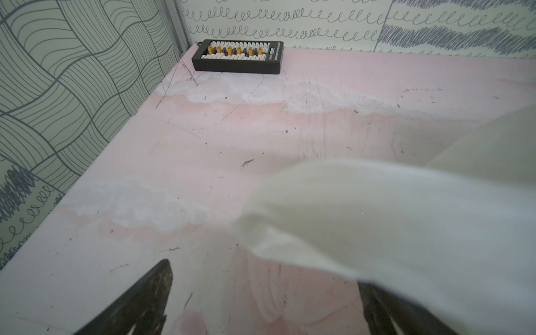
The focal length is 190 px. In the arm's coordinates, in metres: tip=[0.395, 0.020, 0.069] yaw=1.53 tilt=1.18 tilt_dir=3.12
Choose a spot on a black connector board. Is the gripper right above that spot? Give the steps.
Black connector board: pixel (237, 57)
Going straight down, the gripper lands at: (267, 288)
Gap right in the picture ≈ -0.042 m
Gap up in the picture ≈ 0.294 m
Picture right, in the arm's axes = (cos(yaw), sin(yaw)) = (cos(1.53), sin(1.53)) = (0.041, 0.999)
Picture up, in the arm's axes = (-sin(yaw), cos(yaw)) = (-0.999, 0.041)
Move = gap right × picture right + gap up × picture up = -0.042 × (0.041, 0.999) + 0.294 × (-0.999, 0.041) = (-0.295, -0.030) m
Target = tip + move = (0.395, 0.020) + (-0.295, -0.030) = (0.100, -0.010) m
Length of the move = √((-0.295)² + (-0.030)²) = 0.297 m
Lined up (within 0.02 m)? 0.297 ≥ 0.02, so no
